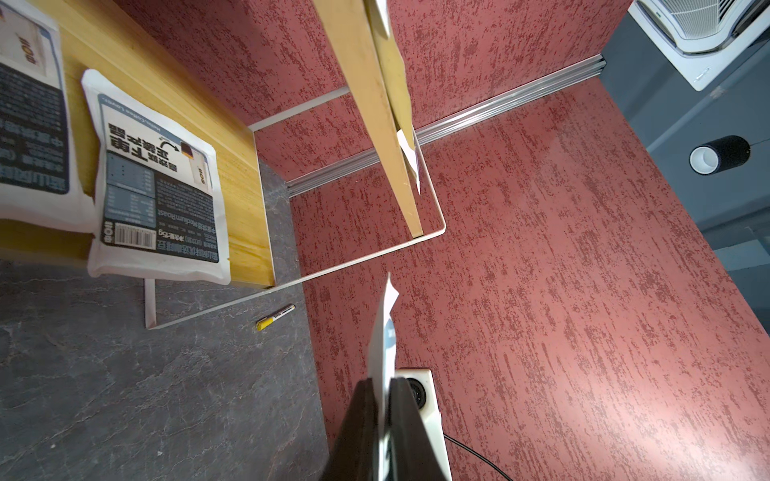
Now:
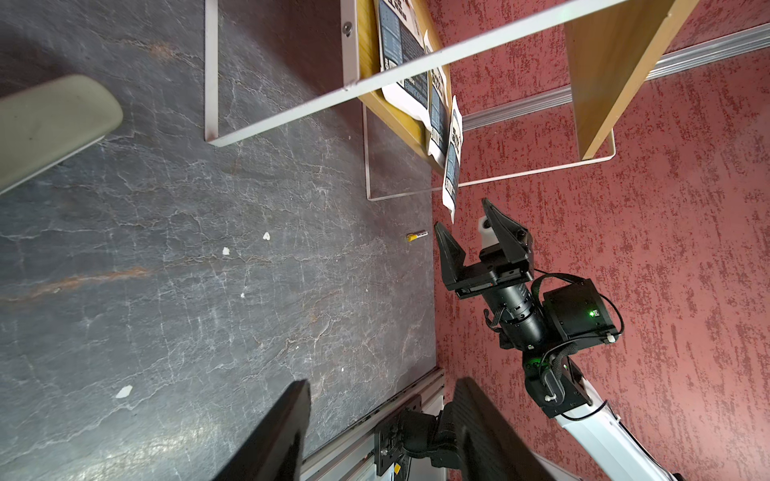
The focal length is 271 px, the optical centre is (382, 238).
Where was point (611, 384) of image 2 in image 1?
[511, 424]
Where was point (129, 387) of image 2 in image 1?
out of view
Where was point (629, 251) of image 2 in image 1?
[492, 279]
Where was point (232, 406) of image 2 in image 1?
out of view
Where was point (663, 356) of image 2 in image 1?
[544, 378]
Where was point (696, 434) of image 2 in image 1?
[587, 450]
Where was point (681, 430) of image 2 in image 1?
[576, 450]
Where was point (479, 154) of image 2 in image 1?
[344, 205]
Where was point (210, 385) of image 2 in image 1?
out of view
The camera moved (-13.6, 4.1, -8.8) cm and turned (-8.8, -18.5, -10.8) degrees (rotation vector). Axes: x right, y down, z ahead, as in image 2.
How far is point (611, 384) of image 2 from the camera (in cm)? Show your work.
Match in image 1: (511, 424)
Lens distortion: small, but non-square pixels can throw off triangulation
Estimated depth ≈ 63.3 cm
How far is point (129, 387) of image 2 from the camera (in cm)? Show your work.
Match in image 1: out of view, so can't triangulate
Estimated depth ≈ 18.7 cm
